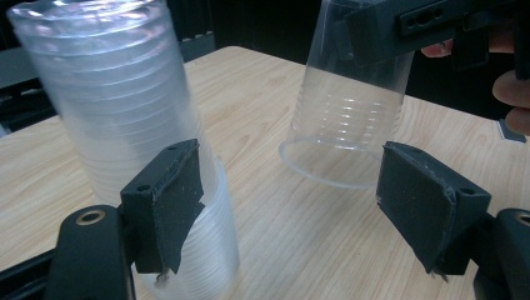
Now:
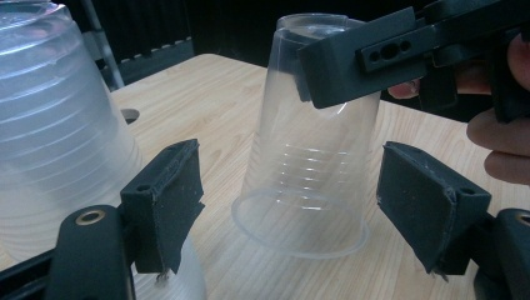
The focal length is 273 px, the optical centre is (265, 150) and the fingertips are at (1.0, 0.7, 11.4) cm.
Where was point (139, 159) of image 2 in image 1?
[201, 127]
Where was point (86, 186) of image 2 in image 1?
[161, 144]
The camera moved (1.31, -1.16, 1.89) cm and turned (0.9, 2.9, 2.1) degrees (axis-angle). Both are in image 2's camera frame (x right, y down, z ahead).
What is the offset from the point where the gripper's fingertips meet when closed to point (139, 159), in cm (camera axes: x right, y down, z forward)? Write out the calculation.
In image 1: (201, 127)
Lens distortion: small
With the camera's turn undone = (201, 127) rotated by (-0.9, -2.9, -2.1) degrees = (186, 134)
Parallax in x = 186 - 139 = 47 px
Pixels from centre = 186 - 265 = -79 px
Depth = (focal length * move right - pixels from centre * move ahead) / parallax = (273 * 1.31 - (-79) * 1.89) / 47 = (357.63 - (-149.31)) / 47 = 506.94 / 47 = 10.8 cm
Right of the camera = (x - centre x) * depth / focal length = (139 - 265) * 10.8 / 273 = -5.0 cm
Down from the camera = (y - centre y) * depth / focal length = (159 - 150) * 10.8 / 273 = 0.4 cm
From the fingertips = (right, down, depth) - fingertips = (-5.0, 0.4, 10.8) - (1.0, 0.7, 11.4) = (-6.0, -0.3, -0.6) cm
Is that point where the fingertips would close? no
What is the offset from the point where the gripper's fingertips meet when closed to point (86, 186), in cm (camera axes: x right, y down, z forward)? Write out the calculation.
In image 1: (161, 144)
Lens distortion: small
With the camera's turn undone = (161, 144) rotated by (-0.9, -2.9, -2.1) degrees = (145, 152)
Parallax in x = 145 - 86 = 59 px
Pixels from centre = 145 - 265 = -120 px
Depth = (focal length * move right - pixels from centre * move ahead) / parallax = (273 * 1.31 - (-120) * 1.89) / 59 = (357.63 - (-226.8)) / 59 = 584.43 / 59 = 9.9 cm
Right of the camera = (x - centre x) * depth / focal length = (86 - 265) * 9.9 / 273 = -6.5 cm
Down from the camera = (y - centre y) * depth / focal length = (186 - 150) * 9.9 / 273 = 1.3 cm
From the fingertips = (right, down, depth) - fingertips = (-6.5, 1.3, 9.9) - (1.0, 0.7, 11.4) = (-7.5, 0.6, -1.5) cm
Is that point where the fingertips would close? no
